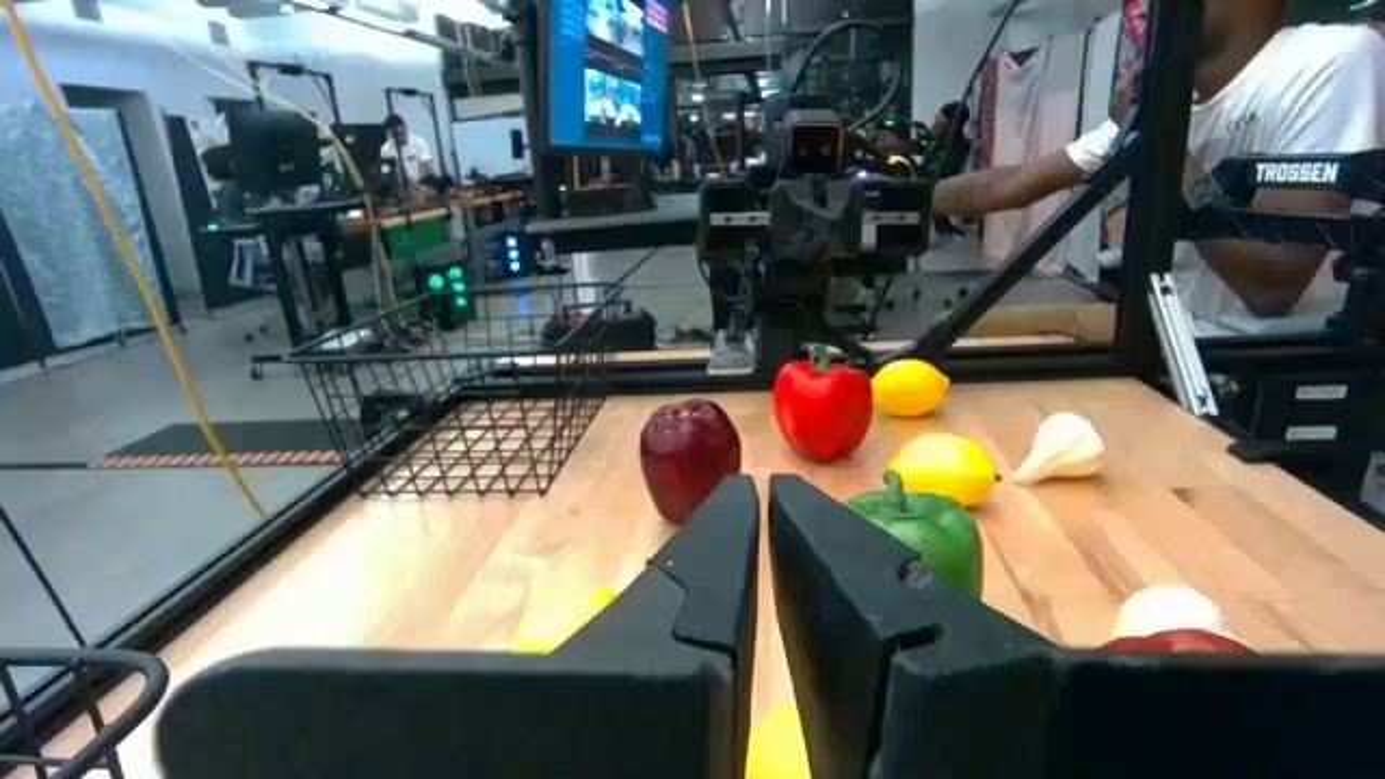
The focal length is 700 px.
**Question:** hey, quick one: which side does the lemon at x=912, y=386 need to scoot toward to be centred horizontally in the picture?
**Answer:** left

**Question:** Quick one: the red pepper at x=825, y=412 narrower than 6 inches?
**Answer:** Yes

